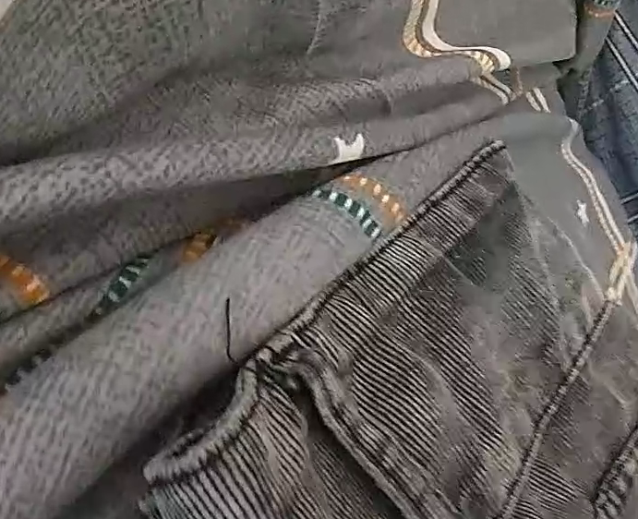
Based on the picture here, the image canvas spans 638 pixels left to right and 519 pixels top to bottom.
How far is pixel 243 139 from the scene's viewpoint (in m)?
0.115

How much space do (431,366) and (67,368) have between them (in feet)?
0.244

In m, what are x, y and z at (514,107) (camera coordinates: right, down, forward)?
(0.086, -0.073, 0.245)

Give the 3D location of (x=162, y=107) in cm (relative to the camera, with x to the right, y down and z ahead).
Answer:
(-3.3, -3.2, 11.2)

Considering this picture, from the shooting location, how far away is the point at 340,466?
0.096m

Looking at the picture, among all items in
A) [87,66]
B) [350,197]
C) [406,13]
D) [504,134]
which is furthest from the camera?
[504,134]

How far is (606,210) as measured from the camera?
31.6 cm

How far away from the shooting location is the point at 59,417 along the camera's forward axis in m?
0.080

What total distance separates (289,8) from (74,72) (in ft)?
0.181

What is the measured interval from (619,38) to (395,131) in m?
0.258

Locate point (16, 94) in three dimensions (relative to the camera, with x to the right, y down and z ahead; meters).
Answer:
(-0.051, -0.029, 0.082)

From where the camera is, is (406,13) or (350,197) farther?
(406,13)

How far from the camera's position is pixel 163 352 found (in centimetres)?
9.1

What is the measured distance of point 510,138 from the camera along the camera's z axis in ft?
0.729

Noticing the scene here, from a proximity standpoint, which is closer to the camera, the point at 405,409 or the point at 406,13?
the point at 405,409

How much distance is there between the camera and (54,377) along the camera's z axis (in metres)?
0.083

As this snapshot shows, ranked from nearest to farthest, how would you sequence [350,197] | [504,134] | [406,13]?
[350,197], [406,13], [504,134]

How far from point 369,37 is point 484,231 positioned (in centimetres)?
7.0

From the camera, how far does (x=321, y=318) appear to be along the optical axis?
11.0 cm

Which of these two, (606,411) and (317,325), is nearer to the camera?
(317,325)

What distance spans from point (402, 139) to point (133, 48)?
0.080 meters

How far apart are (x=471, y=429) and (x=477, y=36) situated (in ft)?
0.515

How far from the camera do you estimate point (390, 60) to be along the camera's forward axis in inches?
6.88
